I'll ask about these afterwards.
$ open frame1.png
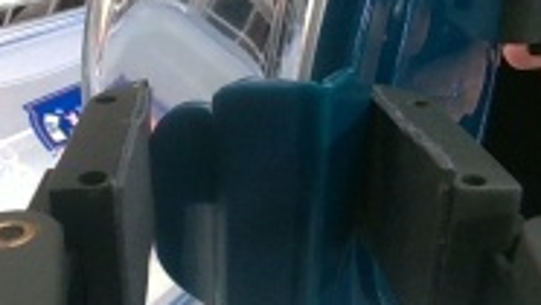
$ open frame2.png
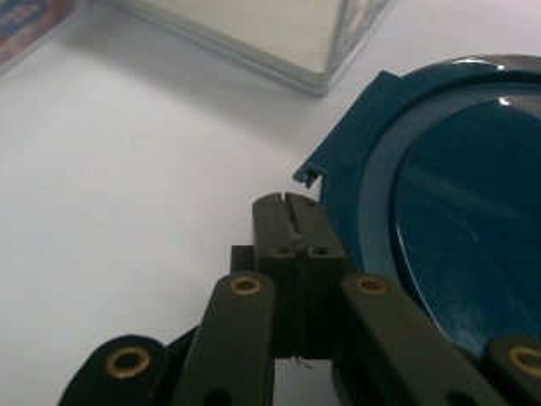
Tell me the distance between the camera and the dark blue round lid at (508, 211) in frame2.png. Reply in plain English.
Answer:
In camera coordinates, the dark blue round lid at (508, 211) in frame2.png has a depth of 10.8 centimetres.
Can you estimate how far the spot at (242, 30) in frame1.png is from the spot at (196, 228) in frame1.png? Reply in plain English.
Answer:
Measured point to point, the spot at (196, 228) in frame1.png and the spot at (242, 30) in frame1.png are 4.2 centimetres apart.
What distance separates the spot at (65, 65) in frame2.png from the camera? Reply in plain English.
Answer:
Along the camera's viewing axis, the spot at (65, 65) in frame2.png is 22.2 centimetres out.
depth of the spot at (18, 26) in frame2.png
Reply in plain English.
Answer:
The camera is separated from the spot at (18, 26) in frame2.png by 20.9 centimetres.
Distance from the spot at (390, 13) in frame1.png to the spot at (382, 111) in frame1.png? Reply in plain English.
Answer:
Taking depth into account, the spot at (382, 111) in frame1.png and the spot at (390, 13) in frame1.png are 3.3 centimetres apart.
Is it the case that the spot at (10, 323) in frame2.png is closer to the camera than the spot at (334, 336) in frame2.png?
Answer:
no
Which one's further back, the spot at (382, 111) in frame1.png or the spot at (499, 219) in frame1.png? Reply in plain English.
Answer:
As for the spot at (382, 111) in frame1.png and the spot at (499, 219) in frame1.png, the farther away is the spot at (382, 111) in frame1.png.
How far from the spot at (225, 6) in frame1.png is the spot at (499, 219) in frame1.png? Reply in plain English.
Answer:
The straight-line distance between the spot at (499, 219) in frame1.png and the spot at (225, 6) in frame1.png is 7.6 centimetres.
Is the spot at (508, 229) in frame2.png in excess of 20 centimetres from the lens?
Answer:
no
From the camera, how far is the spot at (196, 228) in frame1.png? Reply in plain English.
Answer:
The distance between the lens and the spot at (196, 228) in frame1.png is 12.4 centimetres.
